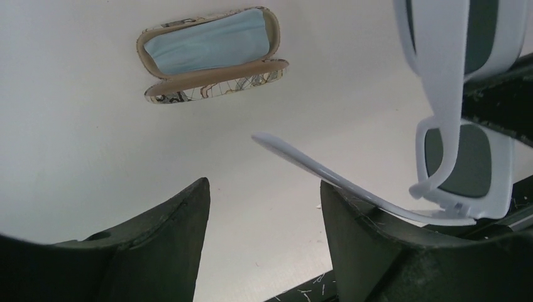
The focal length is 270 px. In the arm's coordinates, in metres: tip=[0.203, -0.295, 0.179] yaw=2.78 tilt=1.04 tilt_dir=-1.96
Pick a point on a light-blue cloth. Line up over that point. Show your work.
Light-blue cloth: at (226, 42)
Where the gripper would land: (259, 190)
Error right in the picture ≈ -0.039 m
Error up in the picture ≈ 0.164 m
Picture right, in the arm's axes = (cos(yaw), sin(yaw)) = (cos(2.78), sin(2.78)) = (-0.935, 0.354)
Picture up, in the arm's axes = (-sin(yaw), cos(yaw)) = (-0.354, -0.935)
Move = error right × picture right + error up × picture up = -0.039 × (-0.935, 0.354) + 0.164 × (-0.354, -0.935) = (-0.022, -0.167) m
Target = tip + move = (0.203, -0.295) + (-0.022, -0.167) = (0.181, -0.462) m
Distance to move = √((-0.022)² + (-0.167)²) = 0.168 m
Already lined up (within 0.02 m)? 0.168 ≥ 0.02, so no
